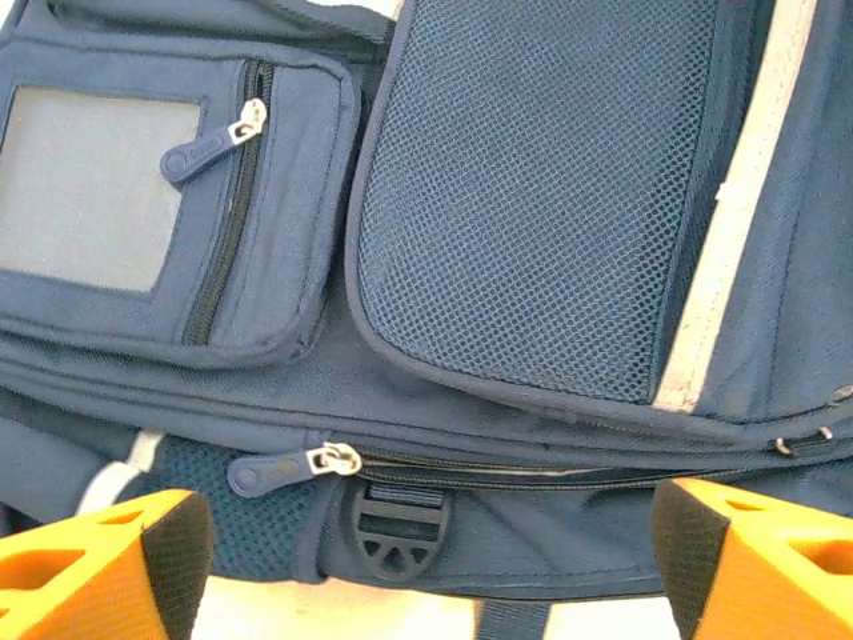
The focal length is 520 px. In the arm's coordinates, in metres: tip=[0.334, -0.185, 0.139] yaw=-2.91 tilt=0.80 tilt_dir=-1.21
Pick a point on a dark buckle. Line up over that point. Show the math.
Dark buckle: pixel (396, 527)
Going straight down, the gripper lands at: (454, 504)
Gap right in the picture: about -0.018 m
Gap up in the picture: about -0.007 m
Picture right, in the arm's axes = (cos(yaw), sin(yaw)) = (cos(-2.91), sin(-2.91)) = (-0.973, -0.230)
Picture up, in the arm's axes = (-sin(yaw), cos(yaw)) = (0.230, -0.973)
Move = gap right * picture right + gap up * picture up = -0.018 * (-0.973, -0.230) + (-0.007) * (0.230, -0.973) = (0.016, 0.011) m
Goal = tip + move = (0.334, -0.185) + (0.016, 0.011) = (0.350, -0.174) m
Length of the move = sqrt(0.016^2 + 0.011^2) = 0.019 m
Lined up before the move (within 0.02 m)? 0.019 < 0.02, so yes
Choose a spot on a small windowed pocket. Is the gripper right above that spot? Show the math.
Small windowed pocket: pixel (100, 187)
Going straight down, the gripper lands at: (454, 504)
Gap right in the picture: about -0.135 m
Gap up in the picture: about 0.113 m
Picture right, in the arm's axes = (cos(yaw), sin(yaw)) = (cos(-2.91), sin(-2.91)) = (-0.973, -0.230)
Picture up, in the arm's axes = (-sin(yaw), cos(yaw)) = (0.230, -0.973)
Move = gap right * picture right + gap up * picture up = -0.135 * (-0.973, -0.230) + 0.113 * (0.230, -0.973) = (0.157, -0.079) m
Goal = tip + move = (0.334, -0.185) + (0.157, -0.079) = (0.491, -0.264) m
Length of the move = sqrt(0.157^2 + (-0.079)^2) = 0.176 m
Lined up (within 0.02 m)? 0.176 >= 0.02, so no
